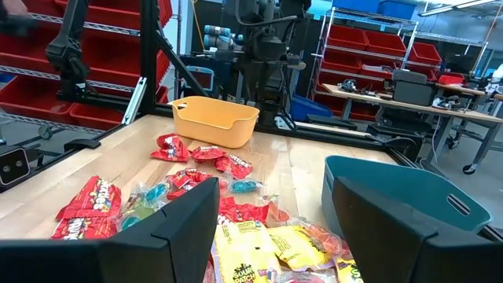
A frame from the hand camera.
From the camera's view, which side of the red candy packet @ (x=95, y=203) should you push, left or right, to slide it away from the yellow candy packet @ (x=295, y=250)?
Answer: right
If this photo were mirrored left-to-right, would the yellow candy packet @ (x=295, y=250) then appear to the left of the red candy packet @ (x=95, y=203)?
Answer: yes
